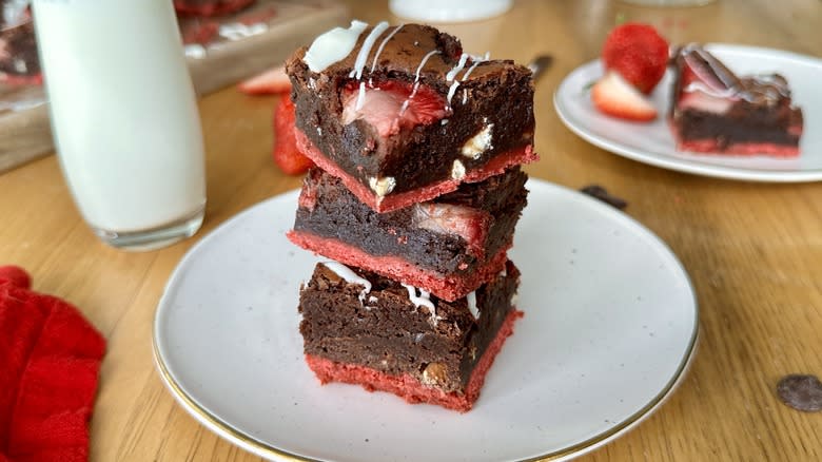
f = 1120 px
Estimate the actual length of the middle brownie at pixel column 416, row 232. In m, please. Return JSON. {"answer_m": 0.06}
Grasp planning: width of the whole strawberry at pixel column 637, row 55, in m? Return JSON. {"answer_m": 0.03}
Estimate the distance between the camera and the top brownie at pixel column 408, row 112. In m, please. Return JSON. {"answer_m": 0.28}
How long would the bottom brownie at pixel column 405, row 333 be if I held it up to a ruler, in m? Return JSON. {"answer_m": 0.06}
